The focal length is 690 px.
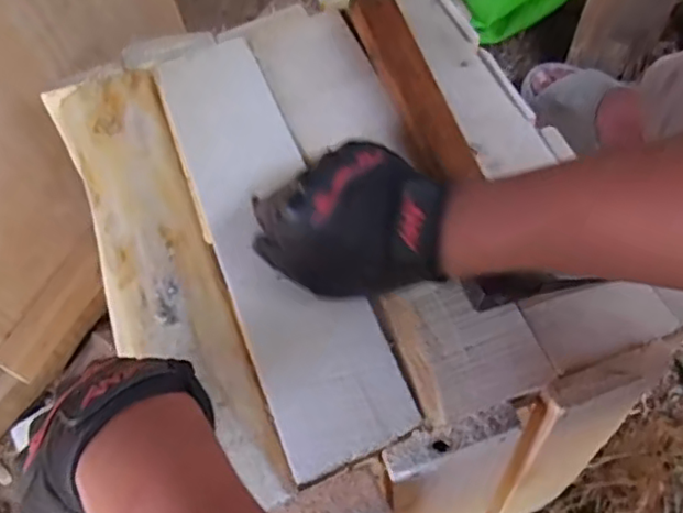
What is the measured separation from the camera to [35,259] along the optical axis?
0.773 metres

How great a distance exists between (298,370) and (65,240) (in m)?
0.454

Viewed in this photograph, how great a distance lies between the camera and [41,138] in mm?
728

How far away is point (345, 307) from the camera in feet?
1.580

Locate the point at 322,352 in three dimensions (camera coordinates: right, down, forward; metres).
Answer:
(-0.013, 0.065, 0.468)

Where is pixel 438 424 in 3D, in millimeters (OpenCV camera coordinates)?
(62, 107, 438)

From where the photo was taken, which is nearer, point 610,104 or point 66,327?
point 66,327

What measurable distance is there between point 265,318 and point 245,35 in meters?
0.291

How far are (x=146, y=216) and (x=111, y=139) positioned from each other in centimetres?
8.6

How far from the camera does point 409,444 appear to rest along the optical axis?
435mm

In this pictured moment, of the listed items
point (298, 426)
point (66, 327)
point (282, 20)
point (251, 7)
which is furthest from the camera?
point (251, 7)

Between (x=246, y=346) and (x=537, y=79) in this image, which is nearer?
(x=246, y=346)

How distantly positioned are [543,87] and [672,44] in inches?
9.71

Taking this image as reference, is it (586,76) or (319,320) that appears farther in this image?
(586,76)

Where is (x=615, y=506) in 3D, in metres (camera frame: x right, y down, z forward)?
(0.272, 0.249, 0.685)

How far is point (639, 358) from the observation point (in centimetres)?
44.6

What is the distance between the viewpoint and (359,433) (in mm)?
440

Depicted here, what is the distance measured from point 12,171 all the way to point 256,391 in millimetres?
413

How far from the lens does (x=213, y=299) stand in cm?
50.6

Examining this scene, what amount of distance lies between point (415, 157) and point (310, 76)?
144 millimetres

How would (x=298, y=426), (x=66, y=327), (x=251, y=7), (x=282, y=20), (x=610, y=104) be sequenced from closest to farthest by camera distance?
(x=298, y=426)
(x=282, y=20)
(x=66, y=327)
(x=610, y=104)
(x=251, y=7)

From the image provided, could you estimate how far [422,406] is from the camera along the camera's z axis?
17.58 inches

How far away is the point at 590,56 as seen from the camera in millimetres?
1035
